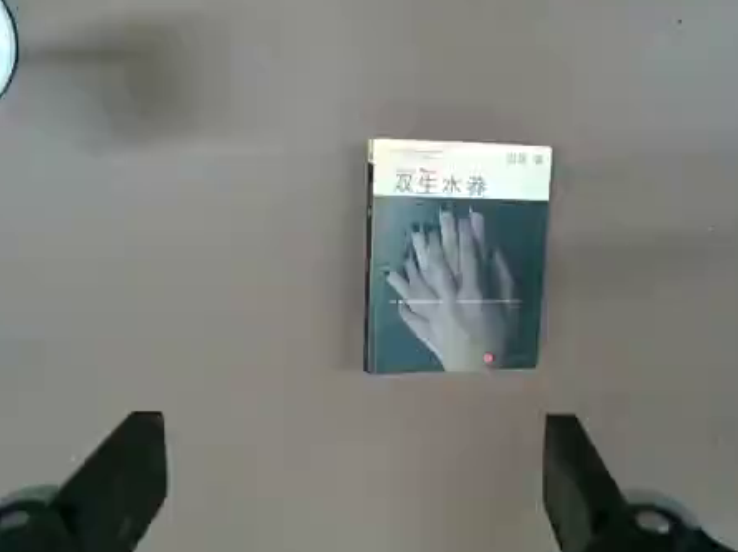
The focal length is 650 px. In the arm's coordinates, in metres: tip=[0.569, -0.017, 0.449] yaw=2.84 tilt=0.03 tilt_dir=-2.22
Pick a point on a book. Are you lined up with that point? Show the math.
Book: at (458, 209)
Where the gripper would land: (387, 225)
Offset right in the image ≈ 0.064 m
Offset up in the image ≈ 0.012 m
Image right, in the arm's axes = (cos(yaw), sin(yaw)) = (cos(2.84), sin(2.84)) = (-0.955, 0.297)
Image up, in the arm's axes = (-sin(yaw), cos(yaw)) = (-0.297, -0.955)
Move = offset right × image right + offset up × image up = 0.064 × (-0.955, 0.297) + 0.012 × (-0.297, -0.955) = (-0.065, 0.008) m
Target = tip + move = (0.569, -0.017) + (-0.065, 0.008) = (0.504, -0.009) m
Length of the move = √((-0.065)² + 0.008²) = 0.065 m
Lined up (within 0.02 m)? 0.065 ≥ 0.02, so no
